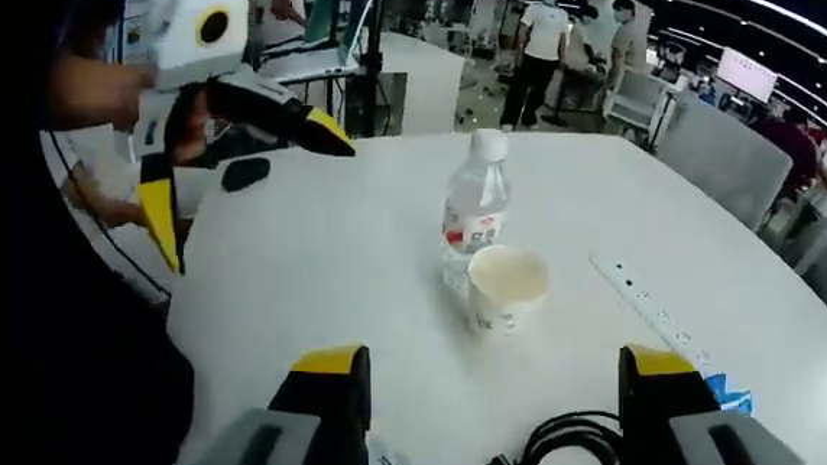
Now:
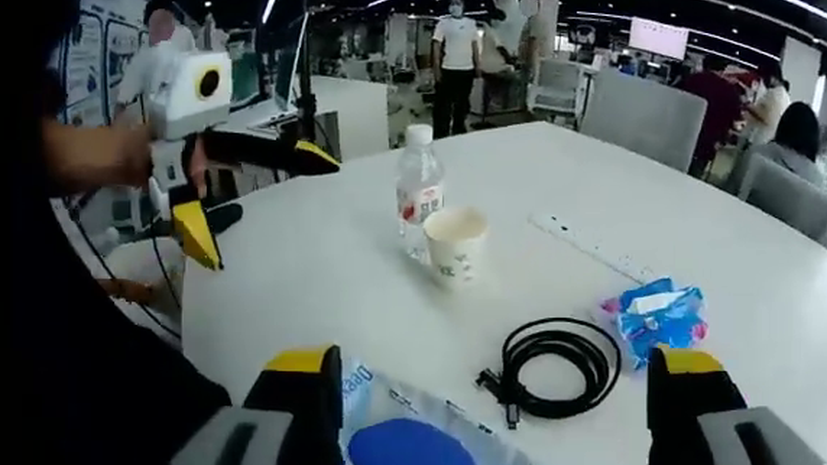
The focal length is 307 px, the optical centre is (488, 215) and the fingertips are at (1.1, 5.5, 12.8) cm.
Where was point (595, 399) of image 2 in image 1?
out of view
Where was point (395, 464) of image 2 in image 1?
out of view
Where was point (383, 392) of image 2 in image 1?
[375, 458]
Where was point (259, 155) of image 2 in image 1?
[266, 119]
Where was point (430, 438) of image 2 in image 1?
out of view
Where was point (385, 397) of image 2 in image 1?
out of view
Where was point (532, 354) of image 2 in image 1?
[558, 445]
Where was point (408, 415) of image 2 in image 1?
out of view
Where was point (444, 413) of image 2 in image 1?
out of view
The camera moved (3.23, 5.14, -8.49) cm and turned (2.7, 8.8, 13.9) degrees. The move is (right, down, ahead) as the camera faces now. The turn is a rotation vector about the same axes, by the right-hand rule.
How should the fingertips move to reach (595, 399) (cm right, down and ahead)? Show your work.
In image 1: out of view, so can't triangulate
Estimated depth ~ 24.1 cm
Right of the camera ~ 10.2 cm
Down from the camera ~ 17.5 cm
From the fingertips = (right, down, depth) - fingertips = (10.2, 17.5, 24.1) - (1.1, 5.5, 12.8) = (9.1, 12.0, 11.3) cm
Between the fingers? no
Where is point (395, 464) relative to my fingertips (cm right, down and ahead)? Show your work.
In image 1: out of view, so can't triangulate
Estimated depth ~ 17.5 cm
Right of the camera ~ -7.4 cm
Down from the camera ~ 19.8 cm
From the fingertips = (right, down, depth) - fingertips = (-7.4, 19.8, 17.5) - (1.1, 5.5, 12.8) = (-8.5, 14.3, 4.7) cm
Between the fingers? no
